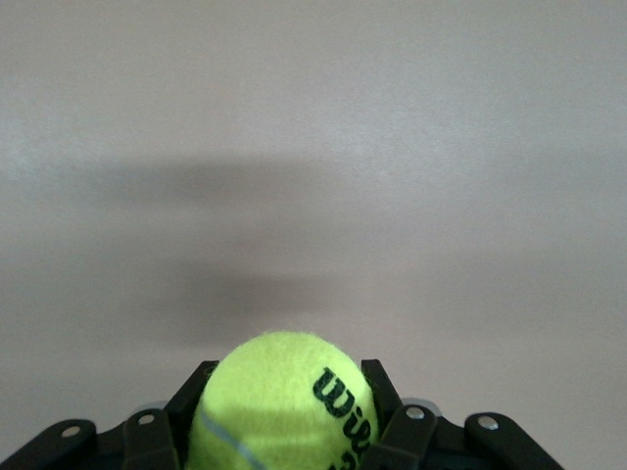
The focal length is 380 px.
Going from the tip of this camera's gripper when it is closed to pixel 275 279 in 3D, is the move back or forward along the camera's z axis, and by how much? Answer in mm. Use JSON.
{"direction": "forward", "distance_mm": 127}

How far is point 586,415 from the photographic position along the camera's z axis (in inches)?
12.68

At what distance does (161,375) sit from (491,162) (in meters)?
0.30

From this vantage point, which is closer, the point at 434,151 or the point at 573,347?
the point at 434,151

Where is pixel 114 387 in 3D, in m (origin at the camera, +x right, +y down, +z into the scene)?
(-0.164, 0.123, 0.306)

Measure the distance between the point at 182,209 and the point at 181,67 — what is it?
9.8 cm

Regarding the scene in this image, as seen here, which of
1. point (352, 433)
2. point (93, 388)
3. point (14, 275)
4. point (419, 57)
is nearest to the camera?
point (352, 433)

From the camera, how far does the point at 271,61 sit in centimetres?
25.9

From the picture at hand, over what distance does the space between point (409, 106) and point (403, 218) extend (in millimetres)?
81

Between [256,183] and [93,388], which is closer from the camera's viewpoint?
[256,183]

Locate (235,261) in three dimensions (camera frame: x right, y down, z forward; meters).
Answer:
(-0.061, 0.019, 0.287)

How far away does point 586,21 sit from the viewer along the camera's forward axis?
10.16 inches

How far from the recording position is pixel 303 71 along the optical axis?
261 millimetres

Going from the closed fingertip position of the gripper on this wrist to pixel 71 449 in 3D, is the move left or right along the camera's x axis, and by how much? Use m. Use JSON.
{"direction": "left", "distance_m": 0.052}

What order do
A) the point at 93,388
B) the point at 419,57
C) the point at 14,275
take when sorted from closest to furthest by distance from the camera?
the point at 419,57 → the point at 14,275 → the point at 93,388

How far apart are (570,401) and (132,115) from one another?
41.6 cm

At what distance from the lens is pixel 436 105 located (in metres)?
0.27

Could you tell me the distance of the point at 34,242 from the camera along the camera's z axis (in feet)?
0.92

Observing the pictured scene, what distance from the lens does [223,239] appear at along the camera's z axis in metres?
0.28

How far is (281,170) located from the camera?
27.4 centimetres

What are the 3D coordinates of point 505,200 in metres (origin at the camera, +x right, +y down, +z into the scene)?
(0.142, -0.027, 0.282)

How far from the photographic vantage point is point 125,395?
308mm

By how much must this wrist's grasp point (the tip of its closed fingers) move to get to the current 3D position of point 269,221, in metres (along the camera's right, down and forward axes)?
(-0.023, -0.071, 0.118)

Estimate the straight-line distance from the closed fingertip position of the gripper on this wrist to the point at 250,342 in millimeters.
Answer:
45

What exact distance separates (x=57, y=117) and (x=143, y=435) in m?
0.25

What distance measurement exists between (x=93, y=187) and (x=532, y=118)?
32.1 cm

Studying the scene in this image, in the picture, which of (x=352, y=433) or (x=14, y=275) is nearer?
(x=352, y=433)
